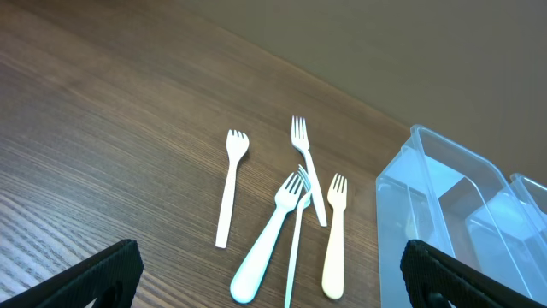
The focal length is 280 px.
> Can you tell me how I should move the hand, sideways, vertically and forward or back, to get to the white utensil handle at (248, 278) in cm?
Left 2.1 cm, down 12.3 cm, forward 9.2 cm.
